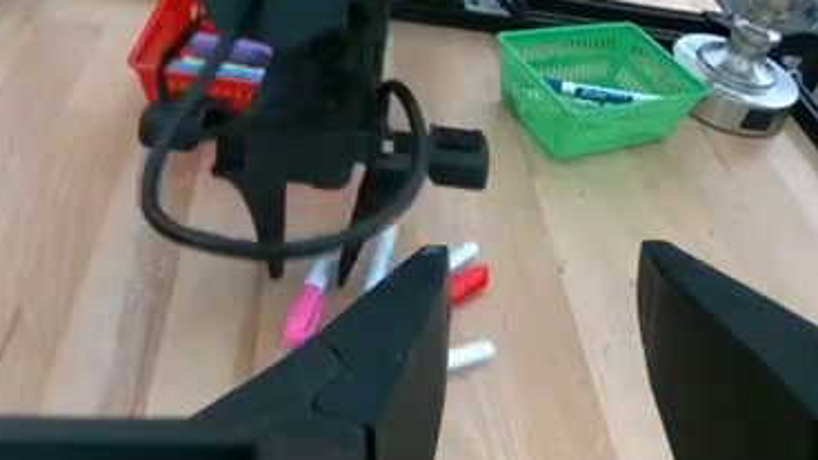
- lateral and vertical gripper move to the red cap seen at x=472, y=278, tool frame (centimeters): 0.9 left, then 17.2 down
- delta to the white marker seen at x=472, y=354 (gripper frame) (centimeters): 0.9 left, then 19.1 down, then 23.6 forward
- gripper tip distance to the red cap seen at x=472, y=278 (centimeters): 33.3
